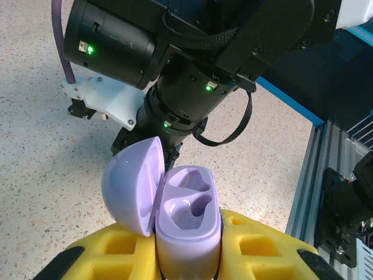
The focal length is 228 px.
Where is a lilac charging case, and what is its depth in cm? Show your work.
Pixel: (189, 224)
Edge pixels: (122, 150), (218, 258)
Span in the image = √((218 - 122)² + (258 - 150)²) = 144 px
Real span ≈ 4.5 cm
Distance = focal length · real span / span in the image = 228 · 4.5 / 144 = 7.1 cm
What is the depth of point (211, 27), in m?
0.142
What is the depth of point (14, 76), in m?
0.348
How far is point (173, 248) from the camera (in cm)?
6.2
